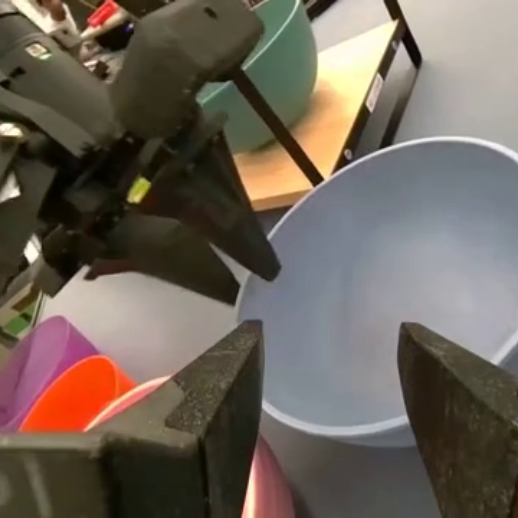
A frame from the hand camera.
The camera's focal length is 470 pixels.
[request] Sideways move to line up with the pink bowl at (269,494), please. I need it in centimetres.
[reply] Left by 1.9cm.
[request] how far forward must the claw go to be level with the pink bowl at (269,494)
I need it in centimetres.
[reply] Around 6.0cm.
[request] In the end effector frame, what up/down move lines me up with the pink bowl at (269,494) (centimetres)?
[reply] Down by 11.2cm.
